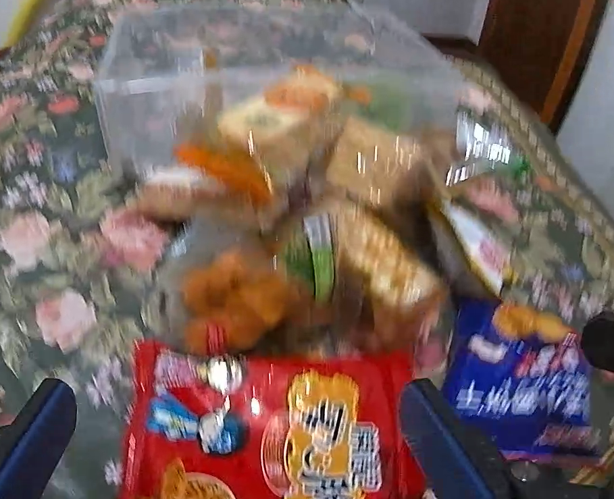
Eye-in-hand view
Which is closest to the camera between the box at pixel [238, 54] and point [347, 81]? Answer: Point [347, 81]
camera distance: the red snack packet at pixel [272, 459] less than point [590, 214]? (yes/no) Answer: Yes
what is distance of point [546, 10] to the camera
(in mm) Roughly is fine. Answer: ~1588 mm
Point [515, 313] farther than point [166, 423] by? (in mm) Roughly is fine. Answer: ~52 mm
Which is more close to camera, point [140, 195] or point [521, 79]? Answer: Point [140, 195]
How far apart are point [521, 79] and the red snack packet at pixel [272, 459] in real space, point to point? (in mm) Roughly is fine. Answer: ~2367 mm
